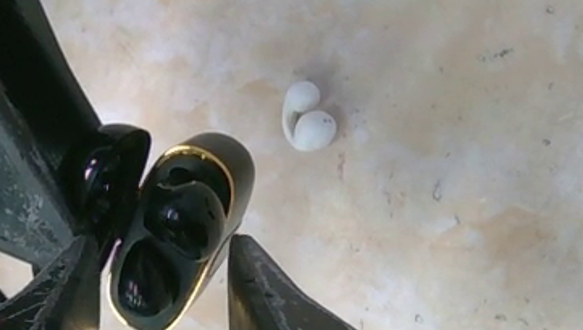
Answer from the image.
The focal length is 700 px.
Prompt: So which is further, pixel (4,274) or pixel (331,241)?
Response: pixel (4,274)

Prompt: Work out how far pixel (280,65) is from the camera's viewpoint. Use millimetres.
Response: approximately 298 mm

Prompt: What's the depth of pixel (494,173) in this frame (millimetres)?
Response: approximately 253 mm

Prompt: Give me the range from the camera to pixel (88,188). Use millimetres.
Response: approximately 154 mm

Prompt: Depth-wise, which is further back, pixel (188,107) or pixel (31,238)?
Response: pixel (188,107)

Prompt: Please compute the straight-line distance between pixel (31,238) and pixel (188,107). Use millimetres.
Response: approximately 177 mm

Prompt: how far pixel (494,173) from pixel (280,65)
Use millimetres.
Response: approximately 97 mm

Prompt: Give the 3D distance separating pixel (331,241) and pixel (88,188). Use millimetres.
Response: approximately 146 mm

